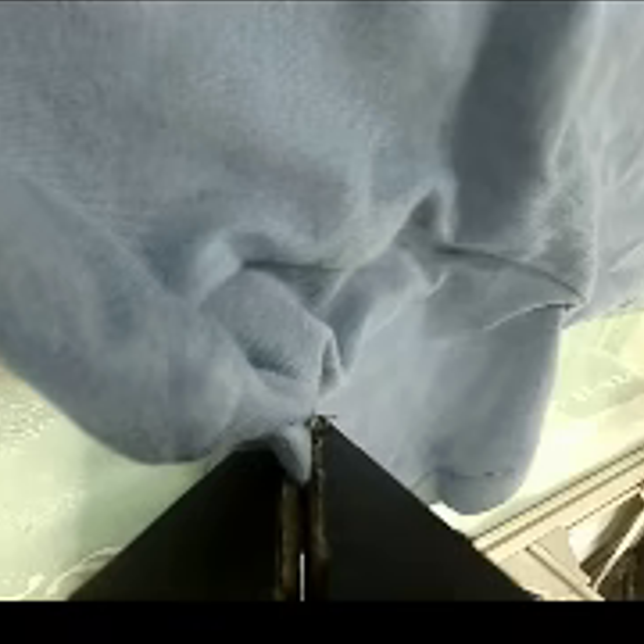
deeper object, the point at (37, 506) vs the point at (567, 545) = the point at (567, 545)
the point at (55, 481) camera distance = 168 millimeters
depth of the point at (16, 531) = 169 millimeters
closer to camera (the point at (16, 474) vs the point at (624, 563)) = the point at (16, 474)
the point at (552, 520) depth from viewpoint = 421 millimeters
